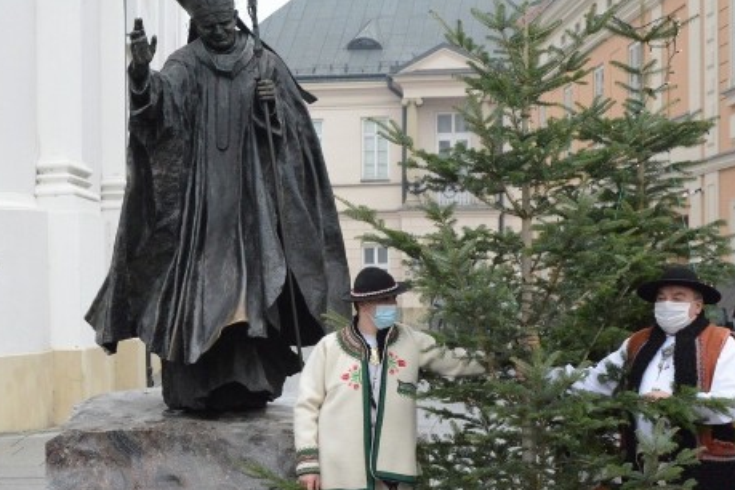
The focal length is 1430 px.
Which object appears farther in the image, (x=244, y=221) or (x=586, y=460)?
(x=244, y=221)

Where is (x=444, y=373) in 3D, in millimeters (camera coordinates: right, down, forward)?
(321, 539, 5995)

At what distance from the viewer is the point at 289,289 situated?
22.1 feet

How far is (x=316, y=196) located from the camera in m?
6.94

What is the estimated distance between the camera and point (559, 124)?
19.5ft

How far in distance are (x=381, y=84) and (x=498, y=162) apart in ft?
157

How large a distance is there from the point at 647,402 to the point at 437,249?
1.03 meters

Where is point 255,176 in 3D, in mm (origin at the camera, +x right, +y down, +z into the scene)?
(-534, -324, 6830)

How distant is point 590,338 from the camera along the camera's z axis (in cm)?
640

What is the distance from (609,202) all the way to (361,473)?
6.72 ft

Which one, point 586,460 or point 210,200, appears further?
point 210,200

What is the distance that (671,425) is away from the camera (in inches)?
231

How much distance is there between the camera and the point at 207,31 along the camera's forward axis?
685 cm

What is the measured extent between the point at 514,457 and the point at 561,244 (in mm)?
882

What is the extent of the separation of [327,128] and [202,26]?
153 feet

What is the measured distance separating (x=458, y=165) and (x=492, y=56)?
1.58ft

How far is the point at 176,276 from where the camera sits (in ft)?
22.0

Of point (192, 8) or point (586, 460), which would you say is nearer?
point (586, 460)

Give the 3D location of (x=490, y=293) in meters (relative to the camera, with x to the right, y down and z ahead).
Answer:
(0.48, 0.19, 5.61)

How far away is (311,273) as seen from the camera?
22.2 feet

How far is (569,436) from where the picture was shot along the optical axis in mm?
5649
